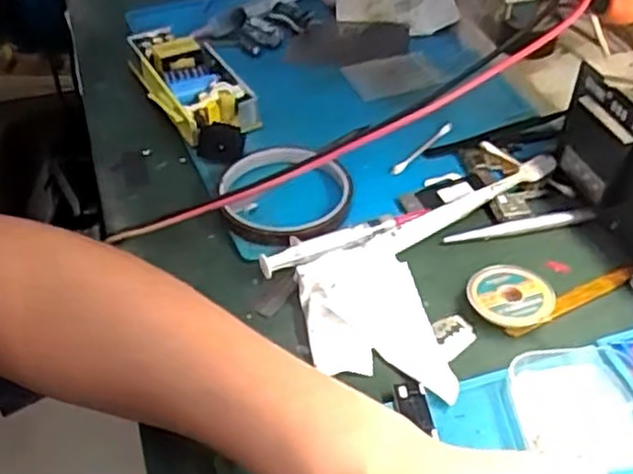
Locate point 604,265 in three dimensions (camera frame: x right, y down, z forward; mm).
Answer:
(171, 17, 436)

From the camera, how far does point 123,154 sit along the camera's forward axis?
1.622ft

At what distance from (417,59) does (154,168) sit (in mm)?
238

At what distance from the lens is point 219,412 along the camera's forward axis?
26.6 centimetres

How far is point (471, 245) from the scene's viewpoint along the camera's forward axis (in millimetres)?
440

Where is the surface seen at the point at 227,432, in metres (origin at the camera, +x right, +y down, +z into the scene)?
(-0.034, 0.074, 0.268)

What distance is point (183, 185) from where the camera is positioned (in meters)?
0.484

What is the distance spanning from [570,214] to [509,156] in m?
0.067

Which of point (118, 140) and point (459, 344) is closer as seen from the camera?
point (459, 344)

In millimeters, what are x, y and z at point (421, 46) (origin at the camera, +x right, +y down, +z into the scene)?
(86, -156, 609)

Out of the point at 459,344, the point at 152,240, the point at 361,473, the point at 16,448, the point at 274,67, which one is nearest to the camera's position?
the point at 361,473

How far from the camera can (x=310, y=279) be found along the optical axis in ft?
1.308

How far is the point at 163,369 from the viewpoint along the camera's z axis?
27.5 centimetres

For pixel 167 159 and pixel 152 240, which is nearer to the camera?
pixel 152 240

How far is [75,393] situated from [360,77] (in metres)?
0.365

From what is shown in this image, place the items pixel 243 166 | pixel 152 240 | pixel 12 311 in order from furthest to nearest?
pixel 243 166 > pixel 152 240 > pixel 12 311

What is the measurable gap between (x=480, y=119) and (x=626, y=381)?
24.5 centimetres

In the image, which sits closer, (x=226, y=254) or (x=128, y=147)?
(x=226, y=254)

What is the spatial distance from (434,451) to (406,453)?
0.012 metres

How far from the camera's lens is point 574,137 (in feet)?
1.461

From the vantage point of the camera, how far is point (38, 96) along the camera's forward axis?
0.955m

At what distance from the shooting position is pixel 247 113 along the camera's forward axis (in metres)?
0.515

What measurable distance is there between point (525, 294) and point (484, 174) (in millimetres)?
114
